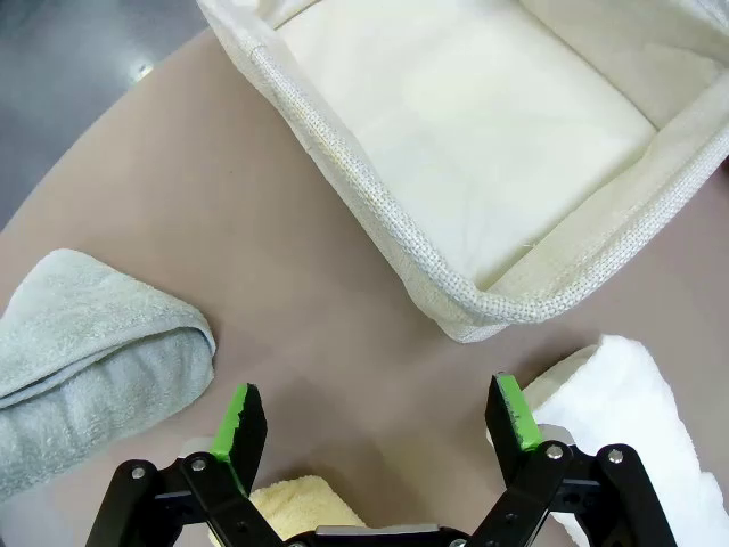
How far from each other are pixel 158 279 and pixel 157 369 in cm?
9.5

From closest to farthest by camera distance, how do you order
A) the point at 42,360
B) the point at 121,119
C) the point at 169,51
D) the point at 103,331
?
1. the point at 42,360
2. the point at 103,331
3. the point at 121,119
4. the point at 169,51

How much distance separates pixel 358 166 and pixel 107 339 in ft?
0.47

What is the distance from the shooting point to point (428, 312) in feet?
0.77

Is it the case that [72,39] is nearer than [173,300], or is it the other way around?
[173,300]

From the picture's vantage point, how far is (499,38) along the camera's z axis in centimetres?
24.9

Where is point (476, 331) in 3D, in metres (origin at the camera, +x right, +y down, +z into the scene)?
(0.065, 0.030, 0.228)

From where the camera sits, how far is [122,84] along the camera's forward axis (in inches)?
55.21

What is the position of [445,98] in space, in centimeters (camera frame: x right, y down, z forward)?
(5.5, -11.8, 25.1)

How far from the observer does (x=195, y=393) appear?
0.25 m

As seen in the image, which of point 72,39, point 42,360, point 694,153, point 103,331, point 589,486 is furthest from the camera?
point 72,39

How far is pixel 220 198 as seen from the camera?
0.893 ft

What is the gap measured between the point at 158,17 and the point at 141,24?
0.10 metres

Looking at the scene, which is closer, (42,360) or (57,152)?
(42,360)

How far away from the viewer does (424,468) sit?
234 millimetres

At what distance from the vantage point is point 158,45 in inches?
54.98

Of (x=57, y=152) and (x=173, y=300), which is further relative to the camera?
(x=57, y=152)

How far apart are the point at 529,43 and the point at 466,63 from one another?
0.172 feet

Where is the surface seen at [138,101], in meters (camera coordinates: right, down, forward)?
(-0.193, -0.152, 0.297)

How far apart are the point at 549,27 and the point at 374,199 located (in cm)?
24.5

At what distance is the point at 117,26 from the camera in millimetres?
1470

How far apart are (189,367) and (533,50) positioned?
1.035 ft

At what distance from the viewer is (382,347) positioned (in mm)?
246
